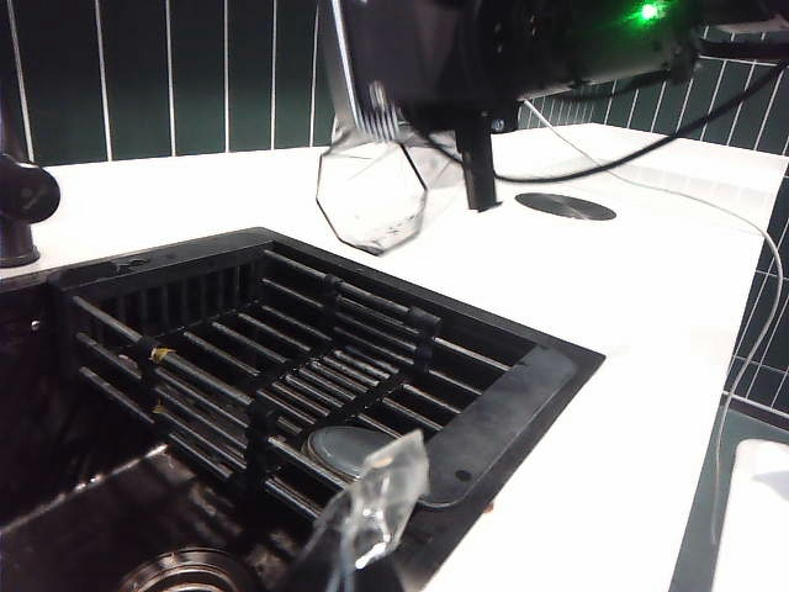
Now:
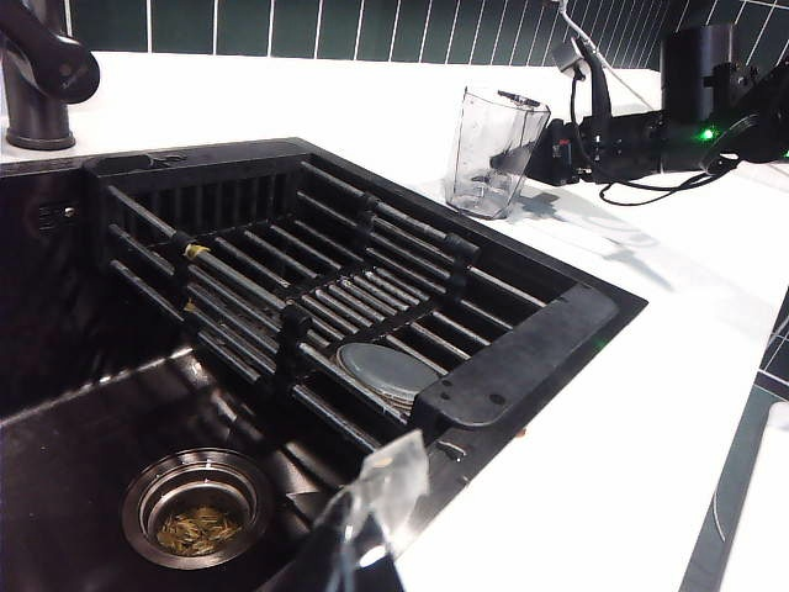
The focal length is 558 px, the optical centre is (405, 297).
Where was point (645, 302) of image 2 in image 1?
[603, 357]
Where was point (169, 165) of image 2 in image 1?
[133, 270]
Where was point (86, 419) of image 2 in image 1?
[62, 532]
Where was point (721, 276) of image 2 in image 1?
[674, 322]
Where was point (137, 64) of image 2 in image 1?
[97, 174]
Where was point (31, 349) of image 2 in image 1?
[3, 465]
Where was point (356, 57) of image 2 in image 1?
[312, 144]
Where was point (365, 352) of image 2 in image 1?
[336, 435]
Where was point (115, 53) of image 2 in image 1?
[75, 165]
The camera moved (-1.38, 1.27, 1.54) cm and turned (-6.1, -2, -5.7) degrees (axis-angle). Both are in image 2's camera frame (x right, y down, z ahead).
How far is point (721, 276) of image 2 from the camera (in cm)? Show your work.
In image 1: (674, 322)
Lens distortion: small
With the camera's turn undone = (674, 322) rotated by (6.1, 2, 5.7) degrees = (697, 291)
Disparity in x = 697 − 721 = -24 px
Pixels from centre = 697 − 405 = 292 px
Depth = (focal length × move right − pixels from centre × move ahead) / disparity = (558 × (-1.38) − 292 × 1.54) / (-24) = (-770.04 − 449.68) / (-24) = -1219.72 / (-24) = 50.8 cm
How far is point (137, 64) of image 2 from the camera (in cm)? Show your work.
In image 1: (97, 174)
Lens distortion: small
With the camera's turn undone = (97, 174) rotated by (6.1, 2, 5.7) degrees = (129, 83)
Disparity in y = 83 − 64 = 19 px
Pixels from centre = 83 − 297 = -214 px
Depth = (focal length × move down − pixels from centre × move ahead) / disparity = (558 × 1.27 − (-214) × 1.54) / 19 = (708.66 − (-329.56)) / 19 = 1038.22 / 19 = 54.6 cm
